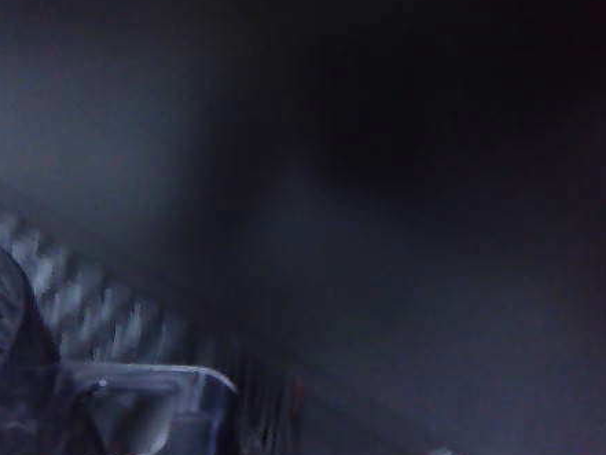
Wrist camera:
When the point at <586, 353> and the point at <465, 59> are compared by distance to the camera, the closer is the point at <465, 59>.
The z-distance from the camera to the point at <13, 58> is 26 cm.
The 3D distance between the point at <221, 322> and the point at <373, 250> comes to 9 cm.
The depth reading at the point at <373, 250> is 23 cm.
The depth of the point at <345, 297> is 25 cm.
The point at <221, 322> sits 28 cm from the camera.
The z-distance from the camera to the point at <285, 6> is 20 cm.
